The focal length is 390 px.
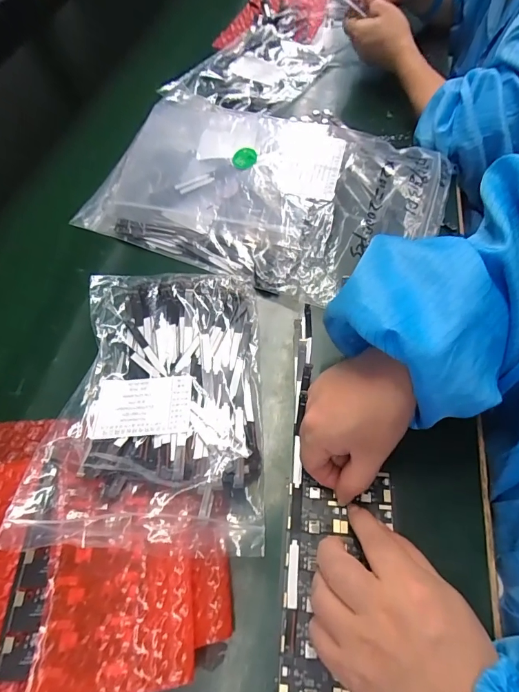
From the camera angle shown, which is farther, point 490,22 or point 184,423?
point 490,22

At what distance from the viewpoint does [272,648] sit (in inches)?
9.28

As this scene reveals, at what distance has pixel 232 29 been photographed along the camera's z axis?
649mm

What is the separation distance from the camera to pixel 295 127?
39.8 centimetres

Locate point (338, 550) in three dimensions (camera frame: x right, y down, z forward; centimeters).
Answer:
(4.7, 12.3, 23.1)

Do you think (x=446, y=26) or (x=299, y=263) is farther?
(x=446, y=26)

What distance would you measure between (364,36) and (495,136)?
0.750ft

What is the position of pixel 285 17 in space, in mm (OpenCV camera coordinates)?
(45, -567, 676)

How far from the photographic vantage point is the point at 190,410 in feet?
0.980

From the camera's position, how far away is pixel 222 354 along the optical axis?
1.087 ft

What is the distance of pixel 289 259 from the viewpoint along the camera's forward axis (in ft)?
1.213

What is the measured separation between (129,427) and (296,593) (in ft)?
0.519

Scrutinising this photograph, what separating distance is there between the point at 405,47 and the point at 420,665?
0.625 metres

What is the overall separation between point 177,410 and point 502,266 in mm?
238

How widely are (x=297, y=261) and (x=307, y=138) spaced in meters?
0.131

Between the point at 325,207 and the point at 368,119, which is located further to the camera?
the point at 368,119

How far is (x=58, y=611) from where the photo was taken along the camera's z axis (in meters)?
0.236

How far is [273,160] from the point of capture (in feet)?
1.253

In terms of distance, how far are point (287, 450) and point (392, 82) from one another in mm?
508

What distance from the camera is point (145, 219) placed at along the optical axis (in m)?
0.409

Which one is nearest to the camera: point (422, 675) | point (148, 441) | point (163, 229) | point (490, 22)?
point (422, 675)

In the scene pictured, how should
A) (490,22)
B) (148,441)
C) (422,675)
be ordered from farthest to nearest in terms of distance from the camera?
(490,22), (148,441), (422,675)

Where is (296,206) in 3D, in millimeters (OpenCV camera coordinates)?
(35, -133, 370)
